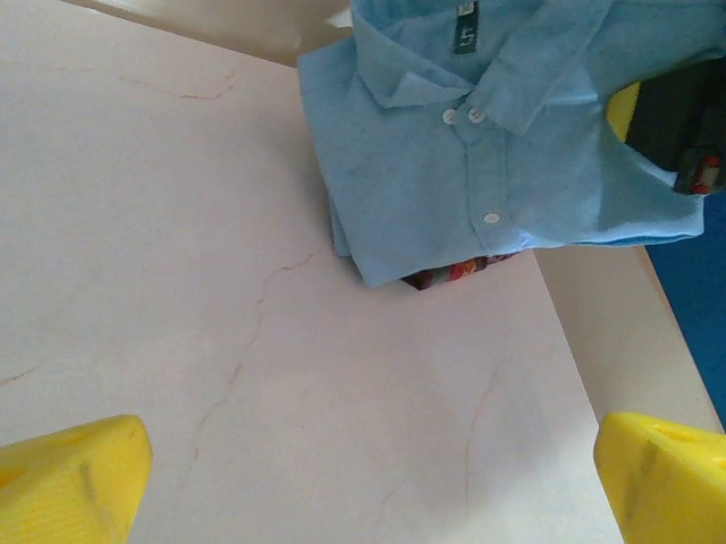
Operator: What depth would a depth sensor at the camera report for the dark tag at <466, 23>? Answer in a sentence.
Robot: The distance between the camera and the dark tag at <466, 23> comes out to 31.4 centimeters.
Operator: For my depth test, please say which of pixel <134, 402> and pixel <278, 475> is the farther object. Answer in a sentence.
Robot: Of the pair pixel <134, 402> and pixel <278, 475>, the one farther out is pixel <278, 475>.
Operator: Check if pixel <294, 447> is closer to camera than pixel <621, 42>. True or false?
Robot: false
Operator: Please report the distance between the lens and pixel <28, 18>. Answer in a sentence.
Robot: The distance between the camera and pixel <28, 18> comes out to 31.7 centimeters.
Operator: In this picture, how far from the camera is pixel <149, 365>? Answer in a sentence.
Robot: From the viewpoint of this photo, pixel <149, 365> is 28.9 centimeters away.
Operator: Find the distance between pixel <101, 214> and the camera. Answer in a sentence.
Robot: By my estimate, pixel <101, 214> is 30.3 centimeters from the camera.
Operator: If I drew a straight line from pixel <621, 42> to the dark tag at <466, 23>, how long would it be? Answer in a sentence.
Robot: In the real scene, pixel <621, 42> and the dark tag at <466, 23> are separated by 10.1 centimeters, point to point.
